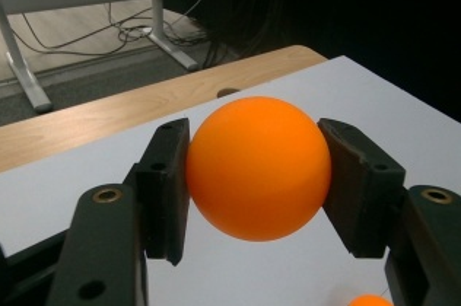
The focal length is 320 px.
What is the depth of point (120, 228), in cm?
6.5
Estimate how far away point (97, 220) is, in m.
0.067
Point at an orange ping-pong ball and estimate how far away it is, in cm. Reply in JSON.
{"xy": [257, 161], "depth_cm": 9.0}
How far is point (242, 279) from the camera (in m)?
0.263
